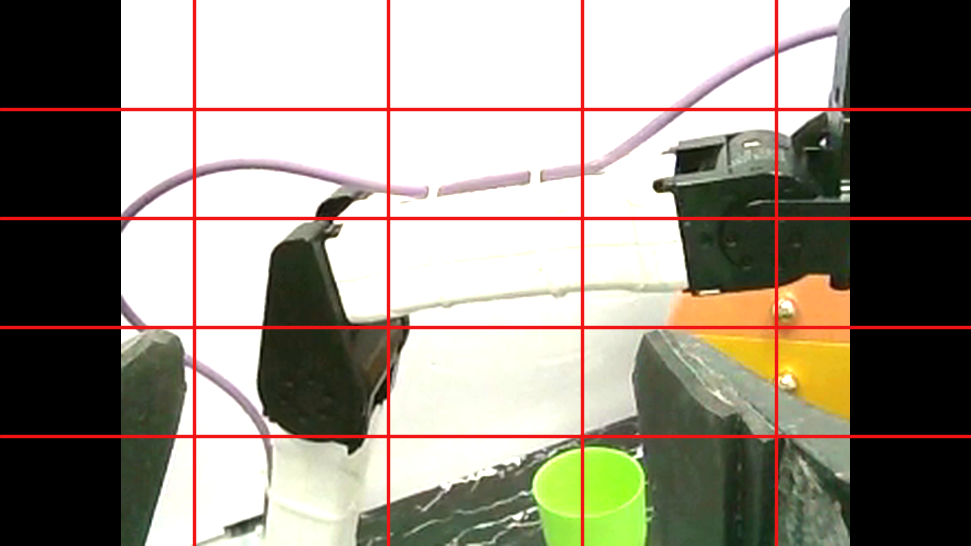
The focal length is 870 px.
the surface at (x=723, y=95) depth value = 95 cm.
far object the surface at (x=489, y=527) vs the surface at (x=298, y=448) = The surface at (x=489, y=527).
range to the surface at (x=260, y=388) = 48 cm.
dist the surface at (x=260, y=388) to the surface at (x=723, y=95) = 66 cm.
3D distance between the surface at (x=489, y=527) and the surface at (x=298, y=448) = 42 cm.
